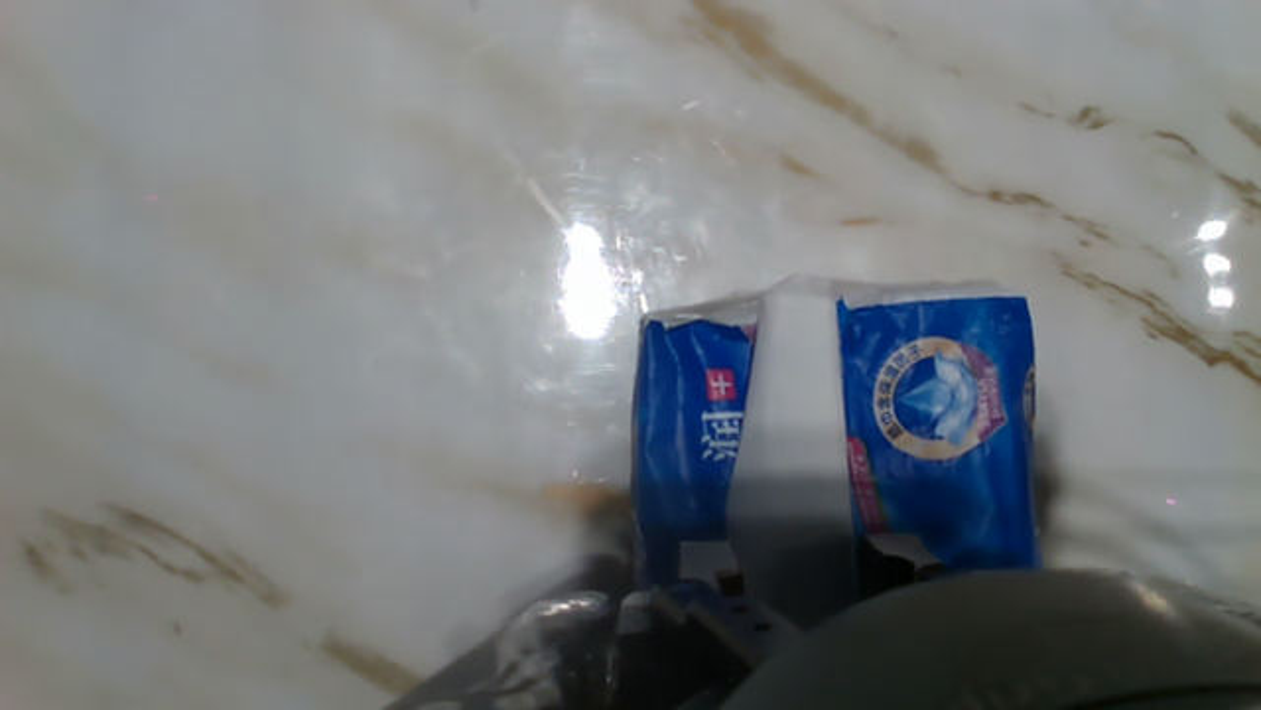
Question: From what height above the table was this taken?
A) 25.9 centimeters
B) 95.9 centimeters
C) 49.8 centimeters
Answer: A

